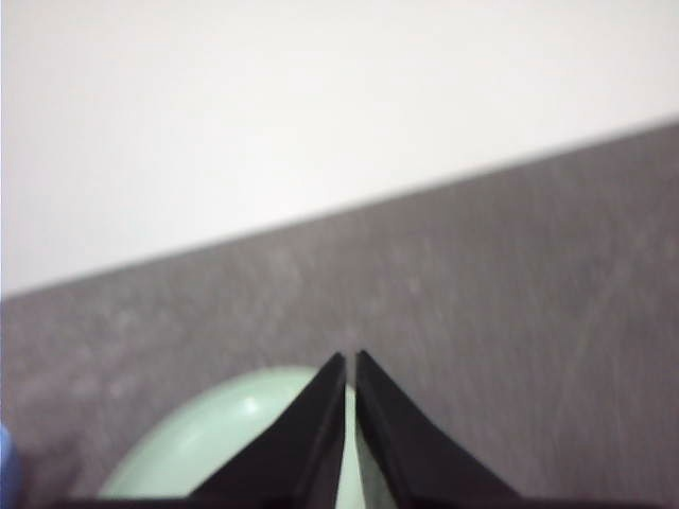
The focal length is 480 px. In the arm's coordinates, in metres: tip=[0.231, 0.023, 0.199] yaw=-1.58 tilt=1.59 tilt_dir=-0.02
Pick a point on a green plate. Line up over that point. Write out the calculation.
Green plate: at (218, 439)
Where the gripper would land: below the image
Gap right in the image ≈ -0.161 m
Gap up in the image ≈ 0.199 m
Image right, in the arm's axes = (cos(yaw), sin(yaw)) = (cos(-1.58), sin(-1.58)) = (-0.009, -1.000)
Image up, in the arm's axes = (-sin(yaw), cos(yaw)) = (1.000, -0.009)
Move = gap right × image right + gap up × image up = -0.161 × (-0.009, -1.000) + 0.199 × (1.000, -0.009) = (0.200, 0.159) m
Goal = tip + move = (0.231, 0.023) + (0.200, 0.159) = (0.431, 0.182) m
Length of the move = √(0.200² + 0.159²) = 0.256 m
Lined up already (within 0.02 m)? 0.256 ≥ 0.02, so no
